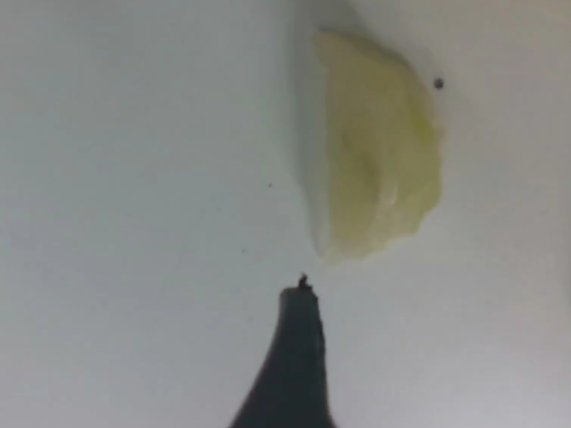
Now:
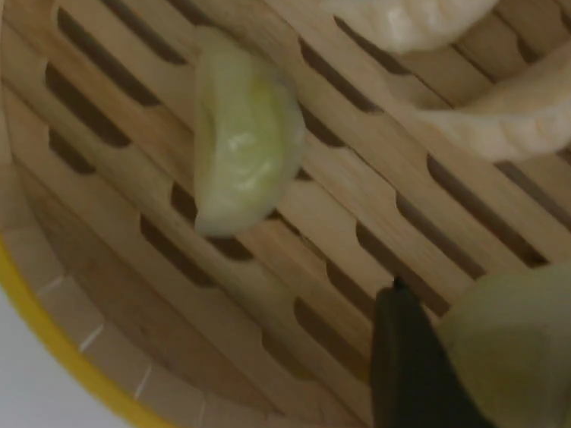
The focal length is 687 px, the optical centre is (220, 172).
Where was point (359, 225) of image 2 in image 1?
out of view
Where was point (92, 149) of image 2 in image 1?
out of view
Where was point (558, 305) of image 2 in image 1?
moved
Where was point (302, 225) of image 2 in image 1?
out of view
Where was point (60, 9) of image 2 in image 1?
out of view
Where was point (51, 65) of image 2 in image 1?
out of view
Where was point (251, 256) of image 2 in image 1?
out of view
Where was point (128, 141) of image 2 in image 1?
out of view
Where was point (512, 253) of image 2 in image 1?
out of view
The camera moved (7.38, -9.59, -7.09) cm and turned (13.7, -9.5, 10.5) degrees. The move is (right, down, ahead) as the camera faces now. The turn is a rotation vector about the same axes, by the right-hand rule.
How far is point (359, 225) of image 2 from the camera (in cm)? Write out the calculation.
In image 1: out of view, so can't triangulate
Estimated depth ~ 20.2 cm
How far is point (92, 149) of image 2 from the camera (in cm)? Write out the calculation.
In image 1: out of view, so can't triangulate
Estimated depth ~ 21.1 cm
